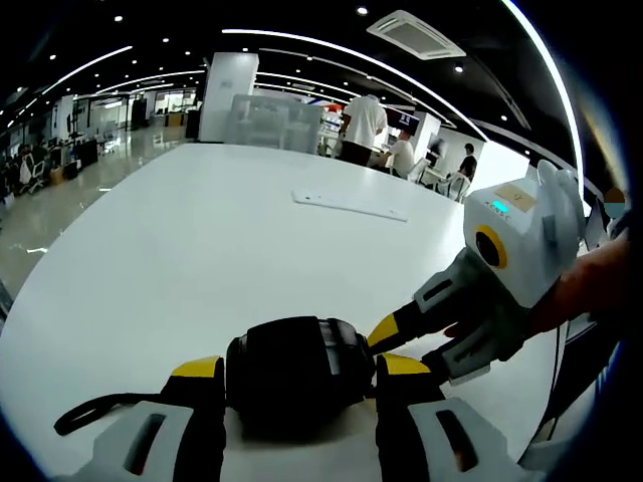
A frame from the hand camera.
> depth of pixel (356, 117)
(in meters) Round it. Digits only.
2.4
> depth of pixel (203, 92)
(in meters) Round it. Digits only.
3.8
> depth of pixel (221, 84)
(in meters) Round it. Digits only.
3.5
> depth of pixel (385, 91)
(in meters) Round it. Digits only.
4.6
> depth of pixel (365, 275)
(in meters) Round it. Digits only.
0.3
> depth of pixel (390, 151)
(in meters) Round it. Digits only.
3.0
